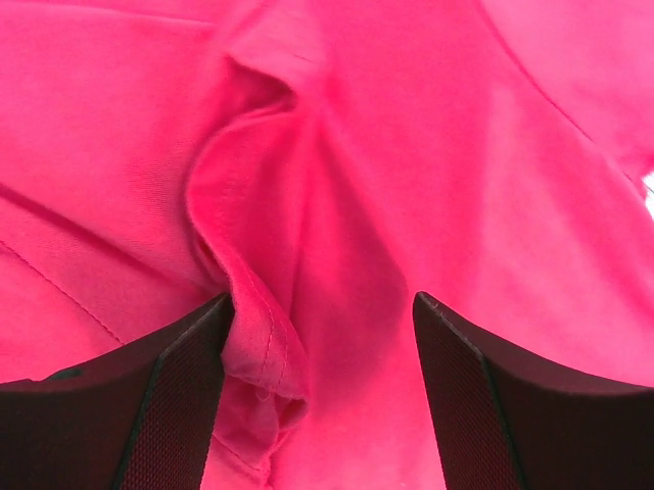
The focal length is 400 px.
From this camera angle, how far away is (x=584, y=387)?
0.063m

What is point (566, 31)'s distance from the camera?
0.501 feet

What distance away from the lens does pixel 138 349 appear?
0.091 m

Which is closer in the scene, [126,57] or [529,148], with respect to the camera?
[126,57]

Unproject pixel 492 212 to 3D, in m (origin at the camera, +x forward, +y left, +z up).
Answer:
(0.161, -0.066, 0.015)

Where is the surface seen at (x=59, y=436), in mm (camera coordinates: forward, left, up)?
(55, 37, -26)

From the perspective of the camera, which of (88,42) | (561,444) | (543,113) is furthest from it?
(543,113)

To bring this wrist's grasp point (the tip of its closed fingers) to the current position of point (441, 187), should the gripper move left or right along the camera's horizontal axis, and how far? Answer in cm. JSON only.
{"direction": "right", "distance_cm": 4.6}

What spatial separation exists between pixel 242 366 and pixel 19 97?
0.383ft

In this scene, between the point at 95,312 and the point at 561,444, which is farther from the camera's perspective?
the point at 95,312

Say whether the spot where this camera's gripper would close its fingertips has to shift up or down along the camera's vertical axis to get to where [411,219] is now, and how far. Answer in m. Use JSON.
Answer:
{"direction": "up", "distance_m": 0.031}

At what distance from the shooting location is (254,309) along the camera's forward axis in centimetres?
13.1

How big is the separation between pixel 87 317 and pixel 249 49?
0.367 ft

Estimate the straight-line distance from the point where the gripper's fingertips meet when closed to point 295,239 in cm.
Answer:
2.5

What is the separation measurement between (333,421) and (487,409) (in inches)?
3.62

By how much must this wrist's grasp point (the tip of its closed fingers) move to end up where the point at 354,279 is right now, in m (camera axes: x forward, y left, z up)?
(0.007, -0.012, 0.008)

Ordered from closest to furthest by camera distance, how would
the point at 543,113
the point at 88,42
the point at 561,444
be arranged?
the point at 561,444 → the point at 88,42 → the point at 543,113

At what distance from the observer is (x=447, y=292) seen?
0.163m

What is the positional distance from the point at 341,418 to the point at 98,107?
0.146 meters

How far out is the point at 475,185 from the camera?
0.158 m

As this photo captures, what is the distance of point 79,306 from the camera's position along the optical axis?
14.3 cm

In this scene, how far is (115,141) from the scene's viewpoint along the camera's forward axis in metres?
0.137

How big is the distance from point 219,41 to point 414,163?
0.083 meters

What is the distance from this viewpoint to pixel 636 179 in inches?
6.51

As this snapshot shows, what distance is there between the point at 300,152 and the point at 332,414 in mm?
103

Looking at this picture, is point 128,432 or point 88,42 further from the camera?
point 88,42

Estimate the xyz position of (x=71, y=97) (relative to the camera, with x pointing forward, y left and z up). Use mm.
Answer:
(135, 87, 52)
